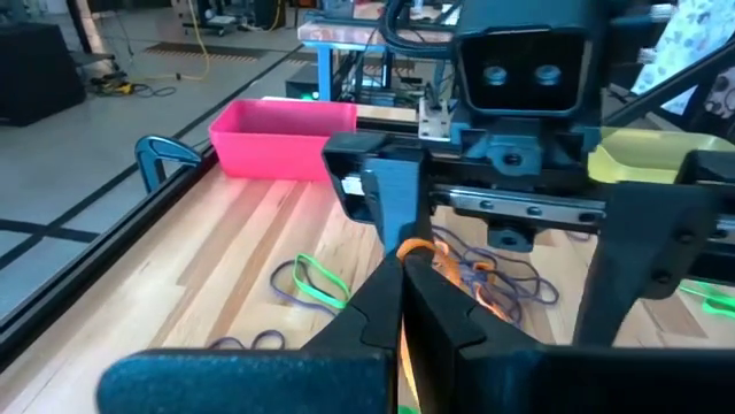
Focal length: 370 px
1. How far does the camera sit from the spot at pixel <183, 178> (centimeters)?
Approximately 45.6 cm.
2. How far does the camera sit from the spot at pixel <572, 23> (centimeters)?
Approximately 11.2 cm.
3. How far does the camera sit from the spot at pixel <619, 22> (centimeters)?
Approximately 11.6 cm.
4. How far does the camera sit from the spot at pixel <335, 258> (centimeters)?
Approximately 37.6 cm.
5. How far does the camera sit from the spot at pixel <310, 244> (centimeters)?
Approximately 39.1 cm.
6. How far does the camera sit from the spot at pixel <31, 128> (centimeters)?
Approximately 259.4 cm.
